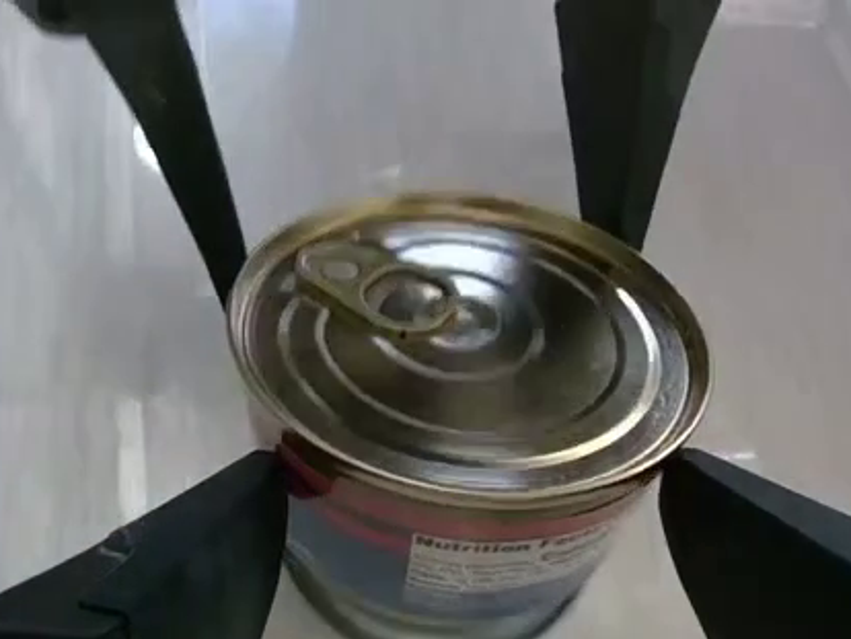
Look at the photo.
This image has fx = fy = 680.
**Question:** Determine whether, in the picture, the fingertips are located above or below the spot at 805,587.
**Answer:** Above.

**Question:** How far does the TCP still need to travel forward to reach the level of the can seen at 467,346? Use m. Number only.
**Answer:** 0.010

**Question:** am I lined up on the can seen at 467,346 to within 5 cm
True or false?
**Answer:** True.

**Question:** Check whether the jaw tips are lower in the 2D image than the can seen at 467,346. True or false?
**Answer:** True.

